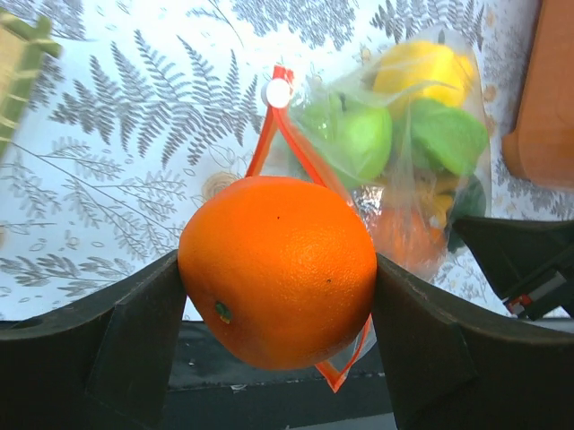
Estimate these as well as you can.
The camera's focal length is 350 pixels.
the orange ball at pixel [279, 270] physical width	2.8 in
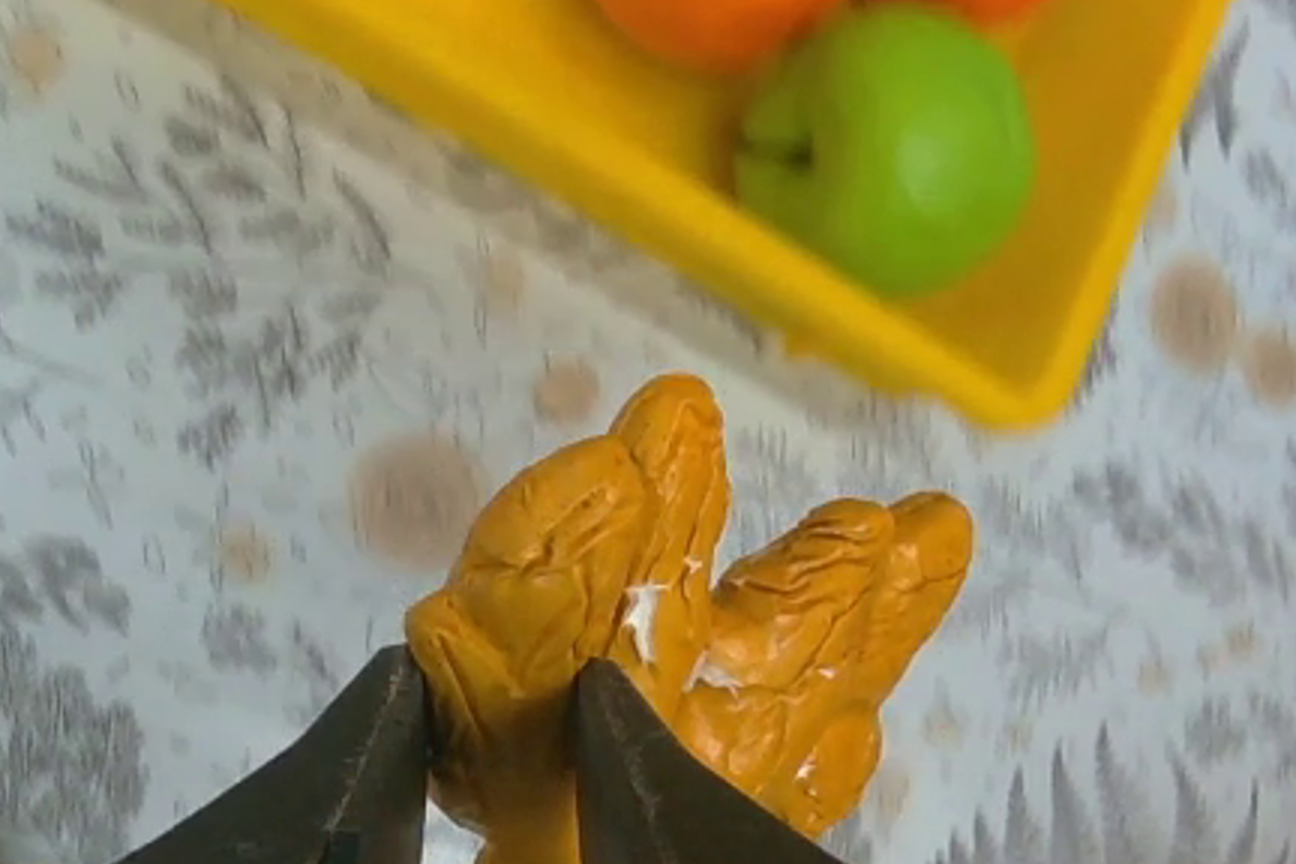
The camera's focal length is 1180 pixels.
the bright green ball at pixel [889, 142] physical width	3.0 in
